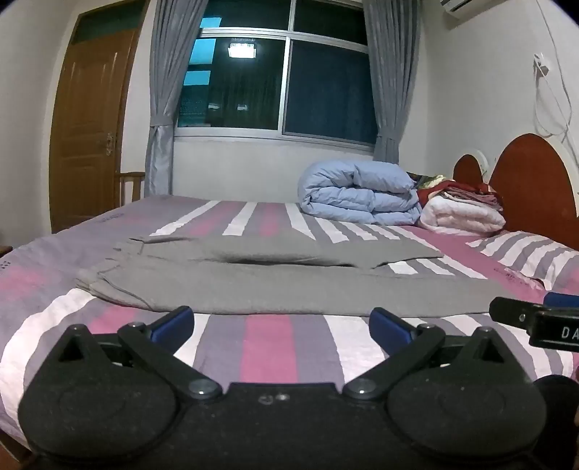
Hey, which is nearer the camera, the point at (135, 285) or the point at (421, 86)?
A. the point at (421, 86) B. the point at (135, 285)
Answer:
B. the point at (135, 285)
Quick one: depth of the point at (390, 138)?
A. 182 centimetres B. 273 centimetres C. 409 centimetres D. 122 centimetres
Answer:
A. 182 centimetres
Report the depth value at the point at (257, 317).
A. 136 centimetres B. 277 centimetres C. 67 centimetres D. 33 centimetres
Answer:
D. 33 centimetres
The point at (230, 105) and the point at (464, 165): which of them is farther from the lens?
A. the point at (230, 105) B. the point at (464, 165)
Answer:
A. the point at (230, 105)
How far off is the point at (225, 256) from whoever took this picture?
A. 51 centimetres B. 90 centimetres
Answer:
A. 51 centimetres
Distance of the point at (421, 86) relative to the point at (257, 317)?
A. 238 centimetres B. 1623 centimetres C. 451 centimetres D. 856 centimetres
Answer:
A. 238 centimetres
